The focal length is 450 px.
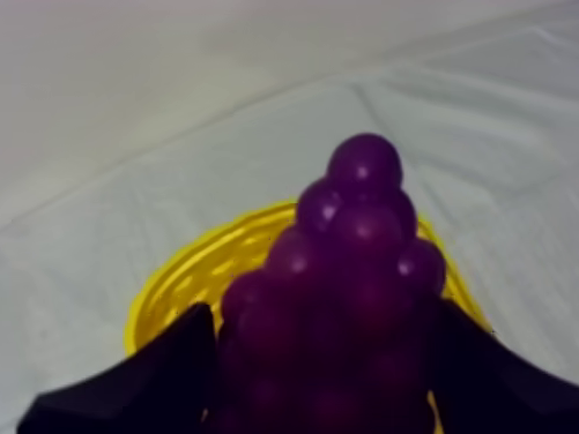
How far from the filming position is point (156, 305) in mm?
240

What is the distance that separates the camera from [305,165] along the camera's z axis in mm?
396

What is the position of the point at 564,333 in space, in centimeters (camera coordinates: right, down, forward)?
(21.1, 9.2, 29.3)

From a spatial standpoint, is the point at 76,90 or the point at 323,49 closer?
the point at 76,90

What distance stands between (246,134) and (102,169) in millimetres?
151

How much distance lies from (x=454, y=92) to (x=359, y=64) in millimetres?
103

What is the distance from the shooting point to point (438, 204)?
0.36 metres

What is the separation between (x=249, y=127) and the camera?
426 mm

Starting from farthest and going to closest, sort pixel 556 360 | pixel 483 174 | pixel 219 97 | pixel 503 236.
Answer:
pixel 219 97 > pixel 483 174 > pixel 503 236 > pixel 556 360

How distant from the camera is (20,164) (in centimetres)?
38.0

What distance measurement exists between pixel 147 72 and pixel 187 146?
8.5 cm

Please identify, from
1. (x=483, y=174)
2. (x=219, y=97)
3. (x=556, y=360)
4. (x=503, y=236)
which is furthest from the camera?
(x=219, y=97)

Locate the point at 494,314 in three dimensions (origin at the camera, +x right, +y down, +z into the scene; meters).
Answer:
(0.154, 0.075, 0.310)

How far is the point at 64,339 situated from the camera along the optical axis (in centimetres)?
34.3

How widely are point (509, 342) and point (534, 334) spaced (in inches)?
0.90

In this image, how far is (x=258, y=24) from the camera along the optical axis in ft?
1.23

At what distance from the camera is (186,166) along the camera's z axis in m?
0.41

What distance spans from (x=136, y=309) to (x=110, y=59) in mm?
225

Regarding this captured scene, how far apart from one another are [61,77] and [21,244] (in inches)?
6.82

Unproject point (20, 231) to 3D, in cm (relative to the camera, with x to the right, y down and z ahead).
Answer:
(-27.9, 1.4, 40.4)

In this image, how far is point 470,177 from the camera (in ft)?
1.22

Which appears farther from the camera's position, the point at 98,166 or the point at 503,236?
the point at 98,166

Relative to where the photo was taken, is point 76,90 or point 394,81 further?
point 394,81
